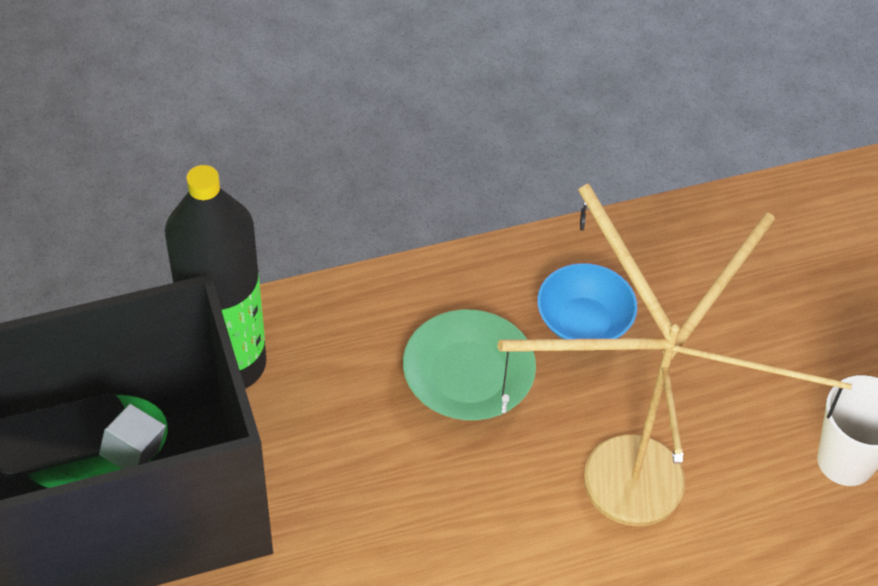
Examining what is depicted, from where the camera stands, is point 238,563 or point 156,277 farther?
point 156,277

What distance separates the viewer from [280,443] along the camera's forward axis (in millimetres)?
1683

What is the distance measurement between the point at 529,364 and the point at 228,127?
1238 mm

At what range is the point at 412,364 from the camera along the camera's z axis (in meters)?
1.73

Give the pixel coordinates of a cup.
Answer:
(857, 425)

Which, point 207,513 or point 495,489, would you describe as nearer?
point 207,513

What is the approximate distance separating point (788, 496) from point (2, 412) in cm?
82.3

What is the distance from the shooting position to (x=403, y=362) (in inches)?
68.00

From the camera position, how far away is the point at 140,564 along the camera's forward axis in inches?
60.45

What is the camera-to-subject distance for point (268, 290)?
1.80 m

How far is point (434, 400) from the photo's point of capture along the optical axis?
170.6cm

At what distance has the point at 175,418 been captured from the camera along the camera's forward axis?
1.69 meters

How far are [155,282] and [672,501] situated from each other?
4.004 feet

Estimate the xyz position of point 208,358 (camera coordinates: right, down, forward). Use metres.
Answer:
(-0.240, 0.068, 1.635)

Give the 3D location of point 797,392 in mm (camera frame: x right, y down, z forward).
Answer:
(398, 110, 1745)

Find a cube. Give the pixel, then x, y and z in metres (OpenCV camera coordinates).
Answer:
(132,439), at (-0.284, 0.135, 1.457)

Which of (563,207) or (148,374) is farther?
(563,207)

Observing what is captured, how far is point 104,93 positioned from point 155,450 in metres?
1.49

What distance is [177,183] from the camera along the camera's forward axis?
8.961ft
